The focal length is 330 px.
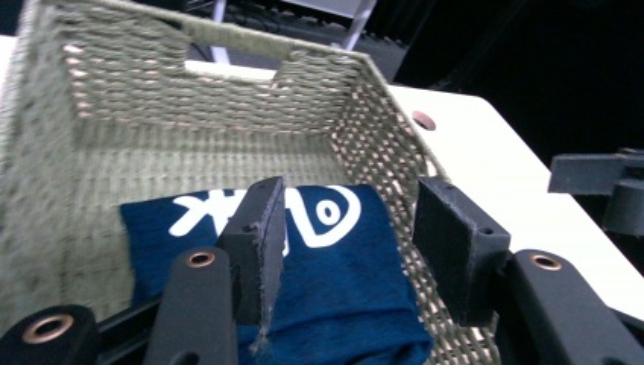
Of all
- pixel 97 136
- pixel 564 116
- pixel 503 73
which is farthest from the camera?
pixel 503 73

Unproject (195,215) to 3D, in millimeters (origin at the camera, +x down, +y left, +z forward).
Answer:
(22, 84, 219)

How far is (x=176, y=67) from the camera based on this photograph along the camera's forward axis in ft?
0.912

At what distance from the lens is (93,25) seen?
0.231 meters

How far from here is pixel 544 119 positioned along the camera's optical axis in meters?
1.345

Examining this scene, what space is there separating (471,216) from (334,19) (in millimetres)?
2436

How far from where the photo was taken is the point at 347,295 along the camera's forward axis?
0.233m

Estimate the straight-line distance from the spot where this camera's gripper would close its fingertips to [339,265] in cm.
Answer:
14.1

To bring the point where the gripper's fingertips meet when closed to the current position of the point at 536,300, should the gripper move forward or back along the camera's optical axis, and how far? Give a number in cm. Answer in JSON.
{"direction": "back", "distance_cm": 5.6}

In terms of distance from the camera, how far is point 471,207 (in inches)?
3.27

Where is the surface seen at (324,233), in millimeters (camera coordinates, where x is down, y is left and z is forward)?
(39, -2, 253)

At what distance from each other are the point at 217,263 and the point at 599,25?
160.3cm

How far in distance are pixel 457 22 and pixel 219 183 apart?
1.640m

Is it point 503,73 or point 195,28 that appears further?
point 503,73

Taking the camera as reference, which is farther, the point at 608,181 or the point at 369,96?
the point at 369,96

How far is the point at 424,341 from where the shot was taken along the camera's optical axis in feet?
0.771

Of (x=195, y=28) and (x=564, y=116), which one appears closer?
(x=195, y=28)

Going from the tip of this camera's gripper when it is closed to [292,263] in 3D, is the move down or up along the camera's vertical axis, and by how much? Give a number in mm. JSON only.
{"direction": "down", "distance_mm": 49}

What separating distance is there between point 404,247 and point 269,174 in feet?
0.494

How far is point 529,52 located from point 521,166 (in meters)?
1.117

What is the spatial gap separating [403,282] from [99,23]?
0.294 meters

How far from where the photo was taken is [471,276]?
2.97 inches

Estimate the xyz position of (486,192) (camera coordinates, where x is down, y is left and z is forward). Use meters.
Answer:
(0.014, -0.243, 0.486)

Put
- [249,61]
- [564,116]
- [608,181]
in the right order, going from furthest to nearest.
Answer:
[249,61]
[564,116]
[608,181]

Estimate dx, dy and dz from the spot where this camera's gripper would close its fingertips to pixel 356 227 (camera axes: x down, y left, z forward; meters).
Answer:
(0.030, -0.019, 0.163)

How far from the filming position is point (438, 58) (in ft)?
5.550

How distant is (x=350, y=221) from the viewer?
0.908 feet
